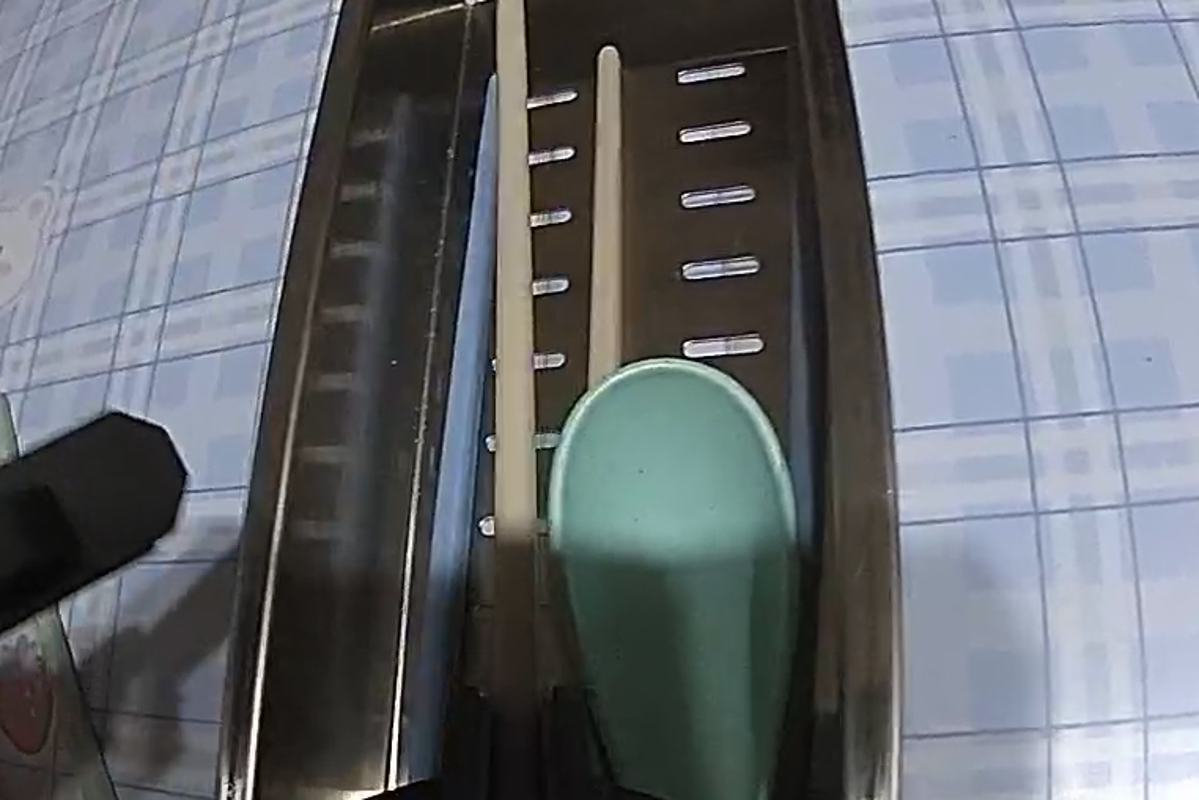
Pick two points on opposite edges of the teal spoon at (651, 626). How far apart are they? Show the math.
True span ≈ 3.3 cm
Edges: (573, 631), (796, 618)
Span in the image = √((796 − 573)² + (631 − 618)²) = 223 px
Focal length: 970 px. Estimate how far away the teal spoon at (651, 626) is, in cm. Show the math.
Depth = focal length × true span / span in the image = 970 × 3.3 / 223 = 14.4 cm
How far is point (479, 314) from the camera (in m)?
0.19
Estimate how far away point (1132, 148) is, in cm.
14.8
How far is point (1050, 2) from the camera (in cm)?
16.3
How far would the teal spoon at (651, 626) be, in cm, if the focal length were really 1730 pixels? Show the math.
Depth = focal length × true span / span in the image = 1730 × 3.3 / 223 = 25.6 cm
